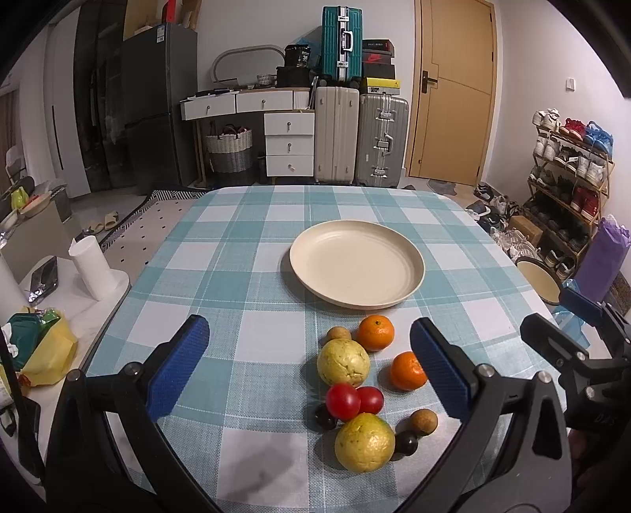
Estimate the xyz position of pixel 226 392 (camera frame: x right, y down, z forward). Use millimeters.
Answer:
(-104, 181, 251)

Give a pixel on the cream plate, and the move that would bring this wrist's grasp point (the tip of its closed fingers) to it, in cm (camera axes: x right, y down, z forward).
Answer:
(357, 263), offset (9.1, -0.3, 33.0)

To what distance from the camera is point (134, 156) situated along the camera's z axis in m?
2.018

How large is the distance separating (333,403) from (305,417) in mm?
61

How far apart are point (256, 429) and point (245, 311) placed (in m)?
0.186

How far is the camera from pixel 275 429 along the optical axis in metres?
0.216

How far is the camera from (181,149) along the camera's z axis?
77.31 inches

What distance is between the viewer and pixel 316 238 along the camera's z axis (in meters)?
0.500

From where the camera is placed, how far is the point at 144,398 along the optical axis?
5.4 centimetres

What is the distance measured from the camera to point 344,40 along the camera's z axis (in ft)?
4.781

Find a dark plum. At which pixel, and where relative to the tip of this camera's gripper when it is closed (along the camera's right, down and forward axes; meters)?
[325, 416], offset (0.017, 0.147, 0.083)

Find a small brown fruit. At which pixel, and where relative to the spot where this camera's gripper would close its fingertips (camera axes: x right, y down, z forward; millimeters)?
(338,333), offset (37, 76, 166)

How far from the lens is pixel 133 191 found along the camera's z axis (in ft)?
7.476

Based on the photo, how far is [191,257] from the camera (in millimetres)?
465

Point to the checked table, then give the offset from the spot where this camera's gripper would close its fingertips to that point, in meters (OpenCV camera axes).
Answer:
(245, 252), offset (-0.133, -0.024, 0.355)

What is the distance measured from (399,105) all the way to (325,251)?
1852 millimetres

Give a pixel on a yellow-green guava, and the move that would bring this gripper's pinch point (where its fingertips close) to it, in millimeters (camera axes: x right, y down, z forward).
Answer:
(343, 363), offset (36, 89, 106)

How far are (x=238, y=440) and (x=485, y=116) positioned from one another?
135.95 inches

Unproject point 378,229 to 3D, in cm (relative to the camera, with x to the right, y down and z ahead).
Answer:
(15.0, -3.9, 51.7)

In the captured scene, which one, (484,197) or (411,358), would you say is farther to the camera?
(484,197)

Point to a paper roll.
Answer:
(91, 268)

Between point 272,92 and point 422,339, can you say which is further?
point 272,92

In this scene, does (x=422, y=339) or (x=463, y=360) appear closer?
(x=463, y=360)
